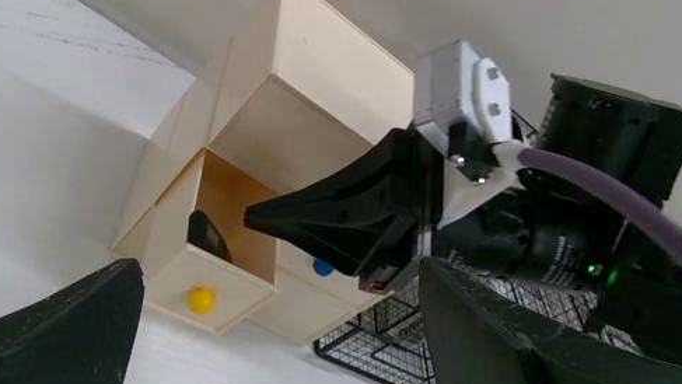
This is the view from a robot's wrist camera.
Viewed in portrait after a clockwise quarter-turn, does the yellow knob near (202,300) lie toward the top or bottom?
Answer:
top
To measure how far the yellow knob near (202,300) is from the gripper, holding the tape's zero end at the yellow knob near (202,300), which way would the tape run as seen from the camera, right or left?
Answer:
right
